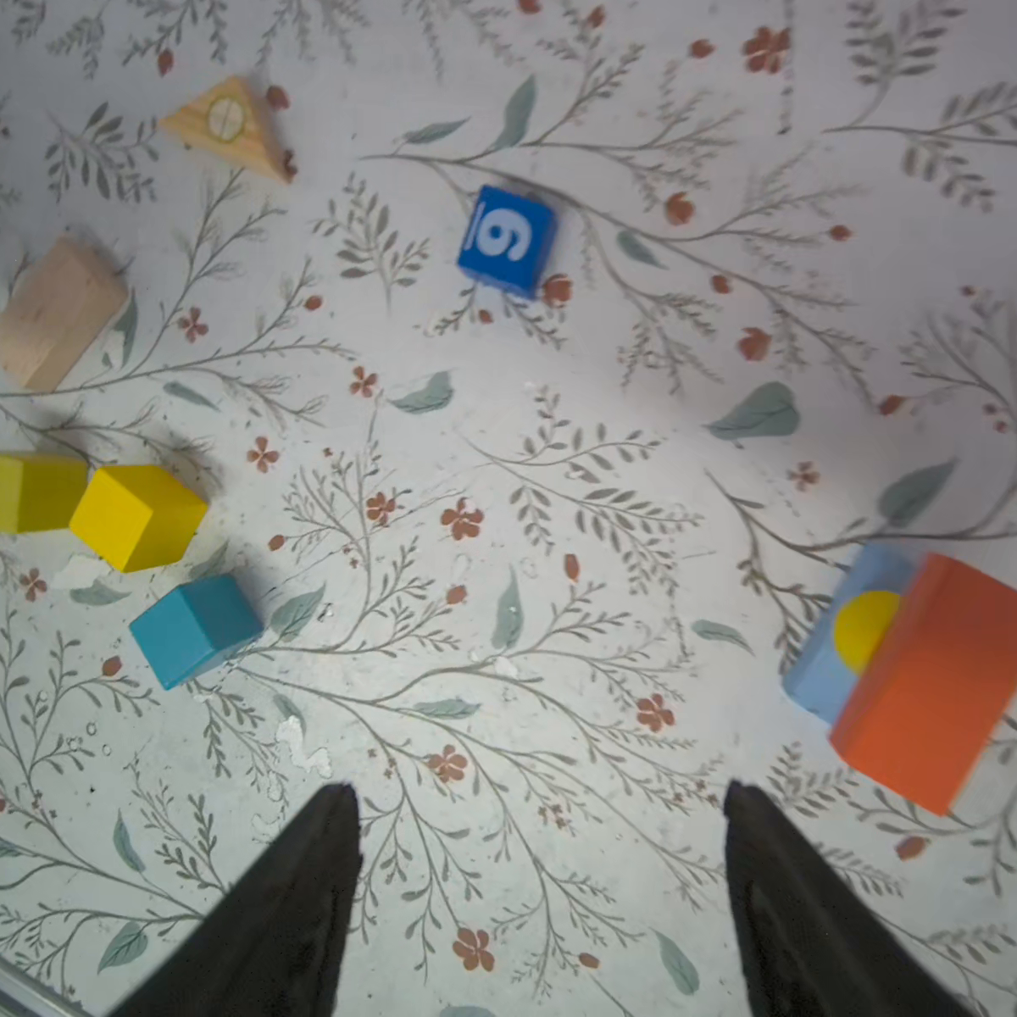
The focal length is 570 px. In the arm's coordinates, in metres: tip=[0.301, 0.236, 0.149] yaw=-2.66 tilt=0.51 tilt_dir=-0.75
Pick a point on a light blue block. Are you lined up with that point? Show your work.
Light blue block: pixel (821, 680)
Spot straight below the gripper: (597, 633)
Error right in the image: about 0.079 m
Error up in the image: about -0.010 m
Image right, in the arm's axes = (cos(yaw), sin(yaw)) = (cos(-2.66), sin(-2.66)) = (-0.886, -0.463)
Image up, in the arm's axes = (-sin(yaw), cos(yaw)) = (0.463, -0.886)
Move = error right * image right + error up * image up = 0.079 * (-0.886, -0.463) + (-0.010) * (0.463, -0.886) = (-0.075, -0.028) m
Goal = tip + move = (0.301, 0.236) + (-0.075, -0.028) = (0.226, 0.208) m
Distance to move = sqrt((-0.075)^2 + (-0.028)^2) = 0.080 m
Lined up (within 0.02 m)? 0.080 >= 0.02, so no
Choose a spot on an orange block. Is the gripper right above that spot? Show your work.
Orange block: pixel (946, 672)
Spot straight below the gripper: (597, 633)
Error right in the image: about 0.095 m
Error up in the image: about 0.008 m (measured parallel to the ground, though from here the point appears below the landing spot)
Image right, in the arm's axes = (cos(yaw), sin(yaw)) = (cos(-2.66), sin(-2.66)) = (-0.886, -0.463)
Image up, in the arm's axes = (-sin(yaw), cos(yaw)) = (0.463, -0.886)
Move = error right * image right + error up * image up = 0.095 * (-0.886, -0.463) + 0.008 * (0.463, -0.886) = (-0.080, -0.051) m
Goal = tip + move = (0.301, 0.236) + (-0.080, -0.051) = (0.221, 0.185) m
Distance to move = sqrt((-0.080)^2 + (-0.051)^2) = 0.095 m
Lined up (within 0.02 m)? 0.095 >= 0.02, so no
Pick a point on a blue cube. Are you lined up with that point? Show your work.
Blue cube: pixel (510, 227)
Spot straight below the gripper: (597, 633)
Error right in the image: about -0.030 m
Error up in the image: about 0.145 m
Image right, in the arm's axes = (cos(yaw), sin(yaw)) = (cos(-2.66), sin(-2.66)) = (-0.886, -0.463)
Image up, in the arm's axes = (-sin(yaw), cos(yaw)) = (0.463, -0.886)
Move = error right * image right + error up * image up = -0.030 * (-0.886, -0.463) + 0.145 * (0.463, -0.886) = (0.094, -0.115) m
Goal = tip + move = (0.301, 0.236) + (0.094, -0.115) = (0.395, 0.121) m
Distance to move = sqrt(0.094^2 + (-0.115)^2) = 0.149 m
Lined up (within 0.02 m)? 0.149 >= 0.02, so no
